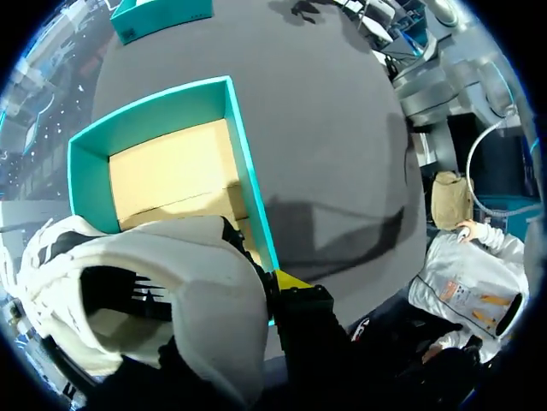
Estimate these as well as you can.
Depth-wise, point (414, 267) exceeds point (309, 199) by 10.9 cm.
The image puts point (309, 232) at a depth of 38.5 cm.
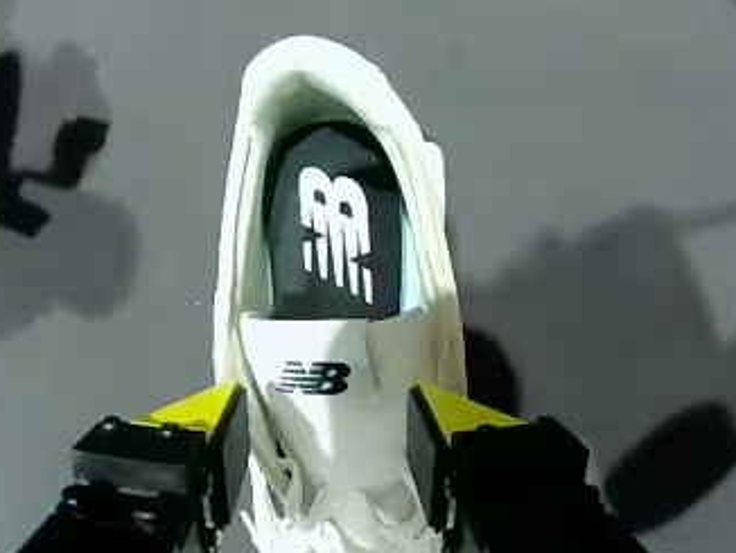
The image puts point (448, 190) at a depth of 24.3 cm.
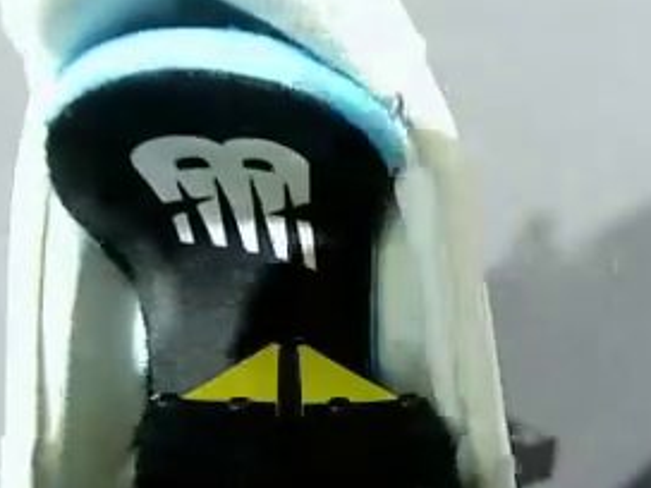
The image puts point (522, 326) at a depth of 15.7 cm.
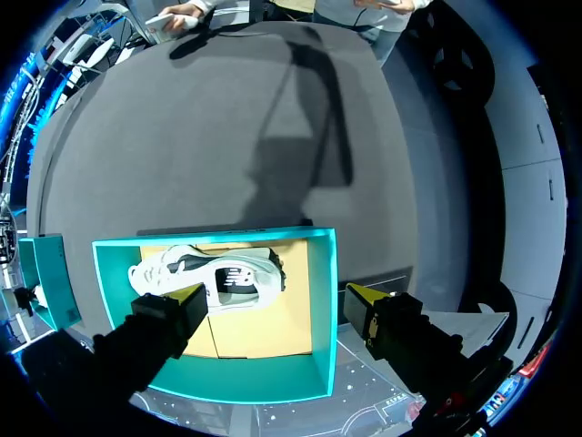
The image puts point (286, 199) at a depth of 35.7 cm.
